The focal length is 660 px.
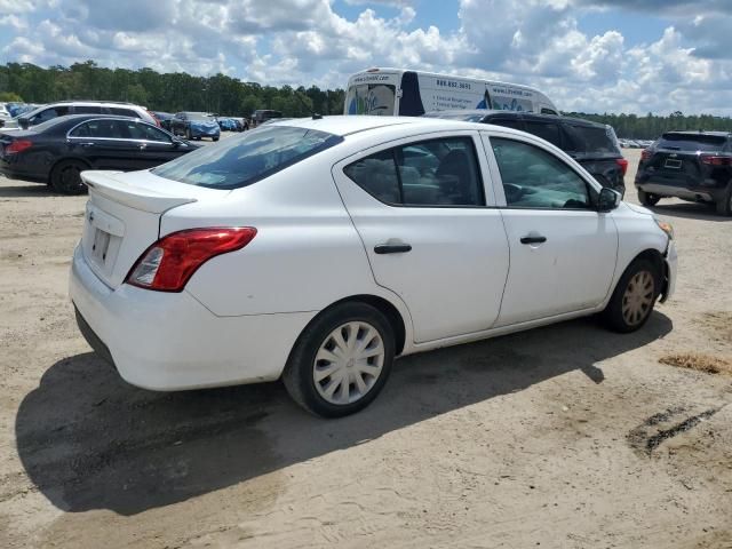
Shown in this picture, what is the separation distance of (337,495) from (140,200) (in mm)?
1733

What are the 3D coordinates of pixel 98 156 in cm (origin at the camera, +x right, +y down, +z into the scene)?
(-502, -222, 1249)

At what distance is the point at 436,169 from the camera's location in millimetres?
4176

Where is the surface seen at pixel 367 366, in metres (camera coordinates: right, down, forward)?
(0.01, 0.53, 3.85)

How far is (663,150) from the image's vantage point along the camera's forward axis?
554 inches

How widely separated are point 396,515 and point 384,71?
494 inches

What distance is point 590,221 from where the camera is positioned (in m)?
4.91

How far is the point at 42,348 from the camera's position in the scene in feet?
15.4

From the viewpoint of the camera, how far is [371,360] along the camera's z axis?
3877mm

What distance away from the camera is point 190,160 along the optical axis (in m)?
4.33

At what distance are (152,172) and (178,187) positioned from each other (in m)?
0.76

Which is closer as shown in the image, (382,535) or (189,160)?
(382,535)

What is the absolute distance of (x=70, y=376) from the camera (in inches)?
168

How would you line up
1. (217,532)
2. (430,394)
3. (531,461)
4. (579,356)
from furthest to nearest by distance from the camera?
1. (579,356)
2. (430,394)
3. (531,461)
4. (217,532)

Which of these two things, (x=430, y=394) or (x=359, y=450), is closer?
(x=359, y=450)

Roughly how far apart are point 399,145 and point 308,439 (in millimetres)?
1786

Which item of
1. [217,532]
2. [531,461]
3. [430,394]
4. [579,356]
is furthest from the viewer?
[579,356]

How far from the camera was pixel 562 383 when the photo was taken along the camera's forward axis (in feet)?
14.8

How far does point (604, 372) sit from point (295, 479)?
2.56m

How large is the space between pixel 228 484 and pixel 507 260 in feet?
7.28

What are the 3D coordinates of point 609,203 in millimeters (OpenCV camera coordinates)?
(1835, -540, 5020)

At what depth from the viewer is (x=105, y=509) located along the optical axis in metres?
2.96

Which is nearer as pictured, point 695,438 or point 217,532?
point 217,532
